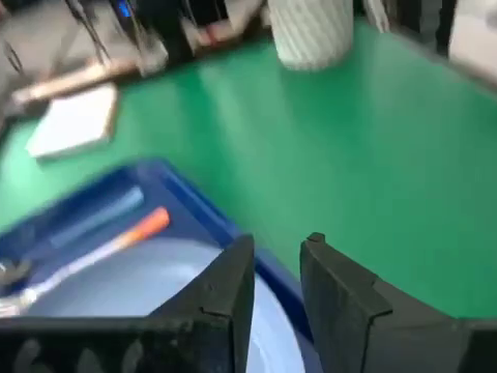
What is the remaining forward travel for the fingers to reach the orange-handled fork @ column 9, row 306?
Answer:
Looks like 16.0 cm.
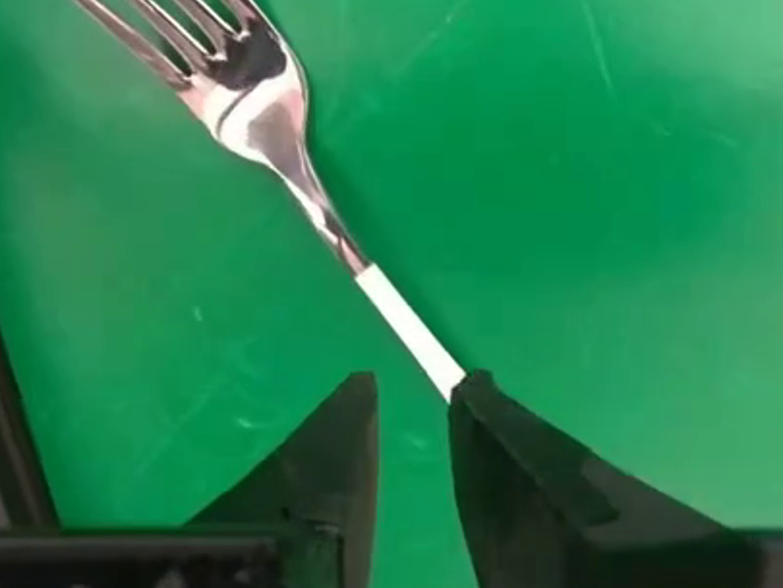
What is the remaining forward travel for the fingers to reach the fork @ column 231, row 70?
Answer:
Looks like 2.2 cm.
